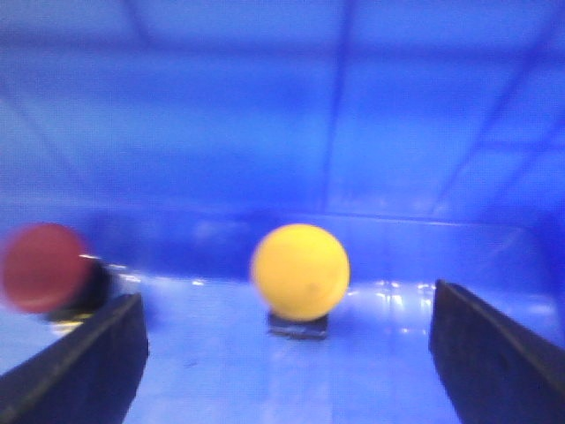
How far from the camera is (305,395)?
0.715ft

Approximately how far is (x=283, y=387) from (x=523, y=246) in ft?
0.504

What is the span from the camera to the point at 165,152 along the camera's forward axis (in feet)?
0.682

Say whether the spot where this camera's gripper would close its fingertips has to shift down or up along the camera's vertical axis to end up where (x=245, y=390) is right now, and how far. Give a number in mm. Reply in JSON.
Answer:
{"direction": "down", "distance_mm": 63}

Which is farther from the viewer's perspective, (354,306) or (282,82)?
(354,306)

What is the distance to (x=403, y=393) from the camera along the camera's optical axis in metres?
0.217

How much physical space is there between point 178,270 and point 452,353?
0.175 m

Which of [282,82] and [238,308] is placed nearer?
[282,82]

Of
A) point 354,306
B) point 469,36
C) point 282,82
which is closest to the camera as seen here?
point 469,36

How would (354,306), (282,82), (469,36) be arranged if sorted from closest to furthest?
(469,36) → (282,82) → (354,306)

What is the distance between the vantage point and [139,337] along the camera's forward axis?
11.1cm

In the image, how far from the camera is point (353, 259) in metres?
0.248

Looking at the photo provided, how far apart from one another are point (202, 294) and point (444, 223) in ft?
0.472

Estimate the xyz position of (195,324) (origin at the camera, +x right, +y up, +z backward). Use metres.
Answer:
(-0.049, -0.066, -0.234)

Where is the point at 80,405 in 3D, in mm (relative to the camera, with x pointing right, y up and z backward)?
(-39, -39, -83)

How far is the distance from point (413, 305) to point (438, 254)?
0.110ft

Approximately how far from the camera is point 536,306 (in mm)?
234

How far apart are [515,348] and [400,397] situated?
0.497 feet

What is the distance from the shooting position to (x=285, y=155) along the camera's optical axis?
20.2cm

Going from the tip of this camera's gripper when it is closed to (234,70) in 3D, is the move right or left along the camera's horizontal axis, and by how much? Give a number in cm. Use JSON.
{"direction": "left", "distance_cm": 1.9}

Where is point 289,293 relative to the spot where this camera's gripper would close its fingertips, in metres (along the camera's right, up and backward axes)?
(0.001, -0.003, -0.049)

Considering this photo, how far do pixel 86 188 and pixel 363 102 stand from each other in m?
0.163

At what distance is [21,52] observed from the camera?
0.158m

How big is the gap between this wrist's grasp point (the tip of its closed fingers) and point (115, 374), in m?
0.044

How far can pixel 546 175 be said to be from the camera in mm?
201

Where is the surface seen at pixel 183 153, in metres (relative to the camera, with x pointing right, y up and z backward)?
(-0.049, 0.024, -0.207)
